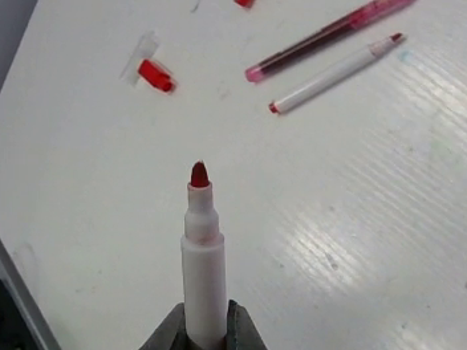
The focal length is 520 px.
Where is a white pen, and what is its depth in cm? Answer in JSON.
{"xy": [349, 65], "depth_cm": 30.0}
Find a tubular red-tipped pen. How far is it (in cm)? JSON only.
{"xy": [199, 180], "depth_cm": 9.9}
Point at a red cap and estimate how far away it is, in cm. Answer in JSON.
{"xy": [153, 72], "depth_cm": 40.1}
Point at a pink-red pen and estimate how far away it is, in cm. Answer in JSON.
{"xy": [392, 1], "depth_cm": 28.5}
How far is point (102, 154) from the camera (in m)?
0.452
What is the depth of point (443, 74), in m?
0.271
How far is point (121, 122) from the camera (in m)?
0.437
